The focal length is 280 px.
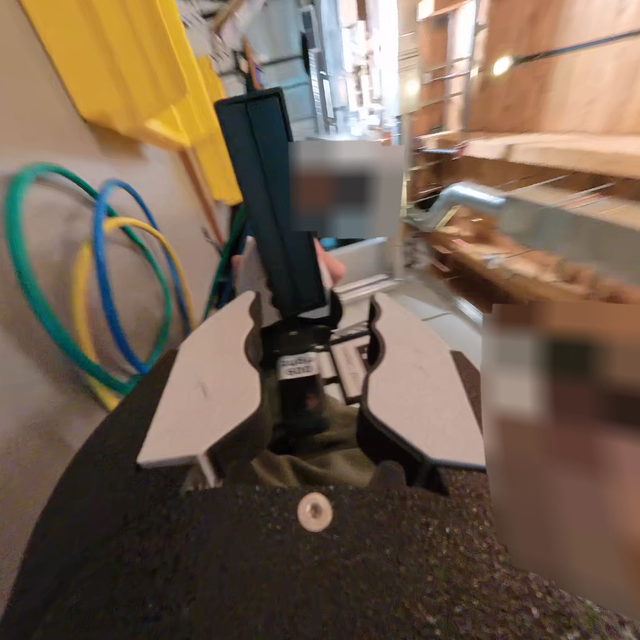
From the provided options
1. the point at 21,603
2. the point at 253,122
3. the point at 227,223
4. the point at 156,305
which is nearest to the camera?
the point at 21,603

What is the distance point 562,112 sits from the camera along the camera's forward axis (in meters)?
2.392

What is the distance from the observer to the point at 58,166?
20.7 cm

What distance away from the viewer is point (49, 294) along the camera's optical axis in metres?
0.164

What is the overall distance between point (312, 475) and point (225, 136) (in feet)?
1.306

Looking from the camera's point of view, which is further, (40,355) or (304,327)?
(304,327)

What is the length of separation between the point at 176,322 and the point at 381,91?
4.306 meters

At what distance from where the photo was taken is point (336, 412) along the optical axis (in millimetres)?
508

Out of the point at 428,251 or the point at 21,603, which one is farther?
the point at 428,251

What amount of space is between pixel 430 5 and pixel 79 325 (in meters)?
4.425

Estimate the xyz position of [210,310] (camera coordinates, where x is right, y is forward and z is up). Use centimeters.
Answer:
(-13.0, 33.5, 1.2)

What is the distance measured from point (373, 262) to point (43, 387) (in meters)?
4.683

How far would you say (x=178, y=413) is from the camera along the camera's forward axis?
0.230 ft

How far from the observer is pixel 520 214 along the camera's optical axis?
2105 mm

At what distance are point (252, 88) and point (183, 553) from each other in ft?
10.207

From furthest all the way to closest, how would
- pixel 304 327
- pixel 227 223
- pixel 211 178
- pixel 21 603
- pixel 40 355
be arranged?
1. pixel 227 223
2. pixel 211 178
3. pixel 304 327
4. pixel 40 355
5. pixel 21 603

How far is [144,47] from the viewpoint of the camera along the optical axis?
23.5 cm

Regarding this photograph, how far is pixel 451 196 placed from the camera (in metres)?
2.886

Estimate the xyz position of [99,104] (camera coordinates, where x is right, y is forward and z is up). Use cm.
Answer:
(-19.7, 25.0, 19.4)

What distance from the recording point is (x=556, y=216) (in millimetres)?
1855

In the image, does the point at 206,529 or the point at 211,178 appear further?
the point at 211,178

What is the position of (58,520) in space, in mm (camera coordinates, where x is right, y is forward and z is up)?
(-47, 51, -36)

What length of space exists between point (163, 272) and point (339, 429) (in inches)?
13.76
